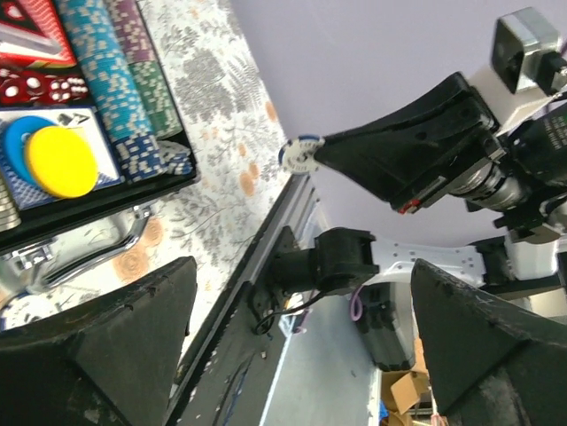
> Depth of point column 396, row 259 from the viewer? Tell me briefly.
Its depth is about 52.0 cm.
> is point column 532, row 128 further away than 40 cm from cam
no
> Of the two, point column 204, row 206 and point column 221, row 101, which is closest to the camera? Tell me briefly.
Point column 204, row 206 is nearer the lens.
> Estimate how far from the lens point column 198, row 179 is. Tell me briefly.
Around 41.3 cm.
